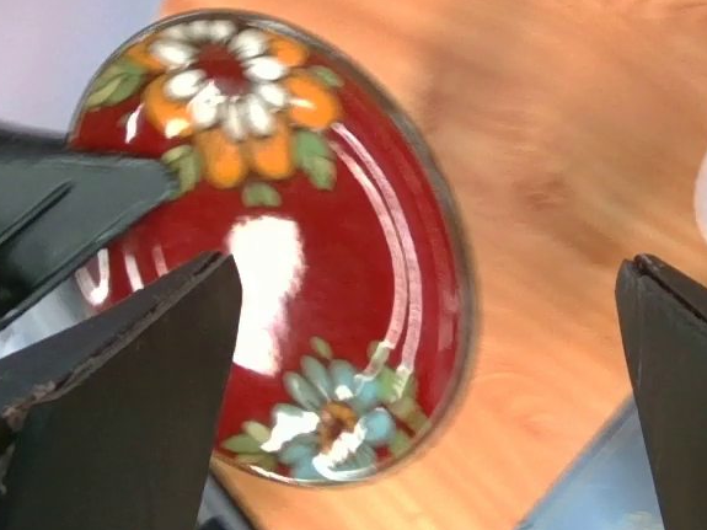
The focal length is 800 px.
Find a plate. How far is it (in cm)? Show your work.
Location: (224, 94)
Opposite edges: (115, 53), (433, 432)
Size in the image = √((433 − 115)² + (432 − 53)²) = 495 px
Physical size ≈ 15.2 cm
Distance from the camera = focal length × physical size / size in the image = 800 × 15.2 / 495 = 24.6 cm
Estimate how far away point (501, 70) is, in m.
0.417
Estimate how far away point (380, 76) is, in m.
0.476
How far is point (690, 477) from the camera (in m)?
0.107
